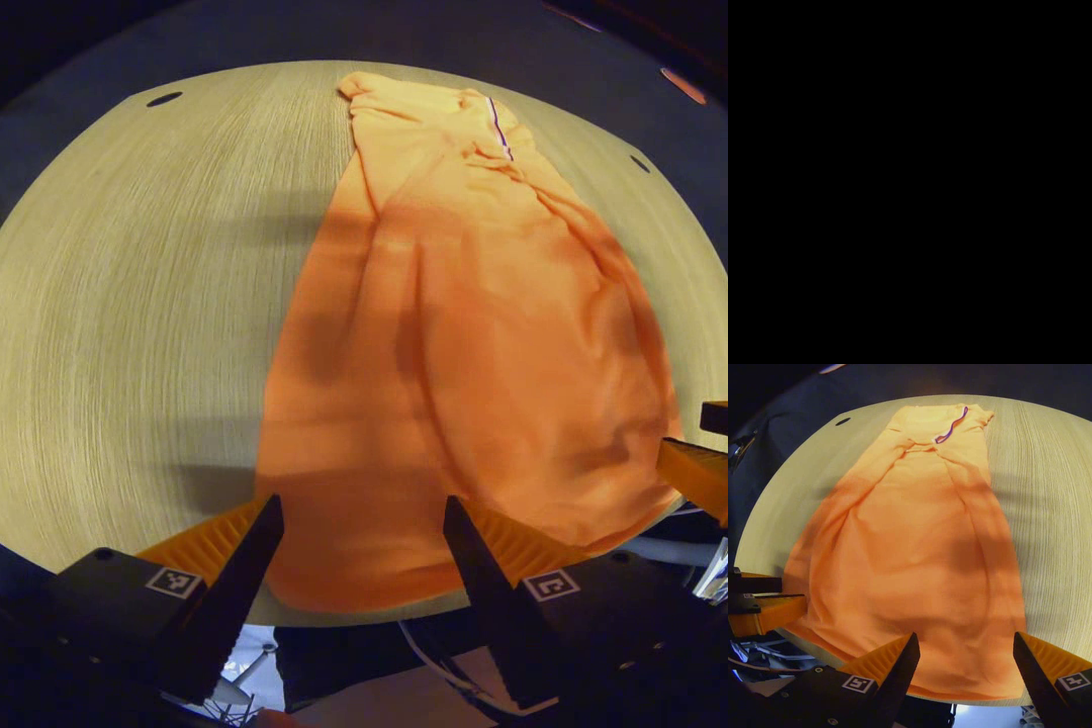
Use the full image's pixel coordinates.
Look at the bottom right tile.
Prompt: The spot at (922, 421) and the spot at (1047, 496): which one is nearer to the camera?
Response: spot at (1047, 496)

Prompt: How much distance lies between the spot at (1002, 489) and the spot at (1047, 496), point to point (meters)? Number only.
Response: 0.061

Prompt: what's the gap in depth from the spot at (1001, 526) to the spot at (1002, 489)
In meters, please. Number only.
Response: 0.029

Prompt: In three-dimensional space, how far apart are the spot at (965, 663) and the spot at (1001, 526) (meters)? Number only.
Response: 0.158

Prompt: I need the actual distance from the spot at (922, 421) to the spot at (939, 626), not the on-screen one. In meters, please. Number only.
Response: 0.371

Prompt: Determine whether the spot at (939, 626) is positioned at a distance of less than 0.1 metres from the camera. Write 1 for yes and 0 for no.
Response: 0

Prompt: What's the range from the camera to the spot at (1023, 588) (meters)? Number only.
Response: 0.150

